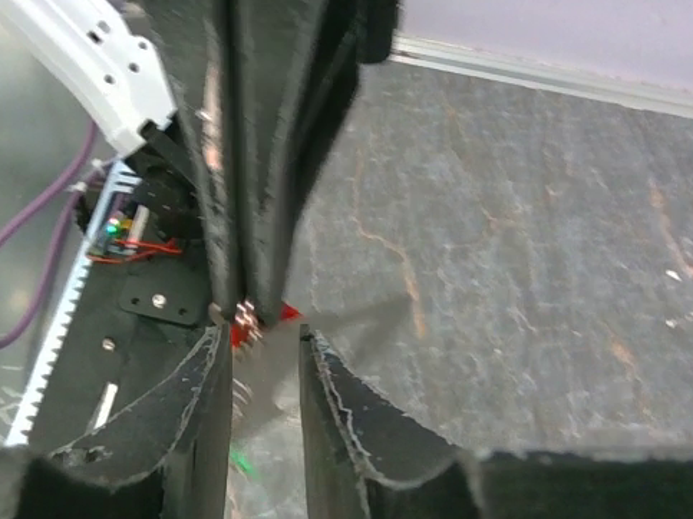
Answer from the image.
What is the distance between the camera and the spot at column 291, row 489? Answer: Close to 45.5 cm.
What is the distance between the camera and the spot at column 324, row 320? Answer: Close to 51.5 cm.
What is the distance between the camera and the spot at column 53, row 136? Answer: Close to 55.0 cm.
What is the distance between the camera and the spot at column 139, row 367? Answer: Close to 47.2 cm.
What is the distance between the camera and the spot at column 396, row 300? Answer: Close to 53.3 cm.
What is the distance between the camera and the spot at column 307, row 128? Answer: Close to 16.0 cm.
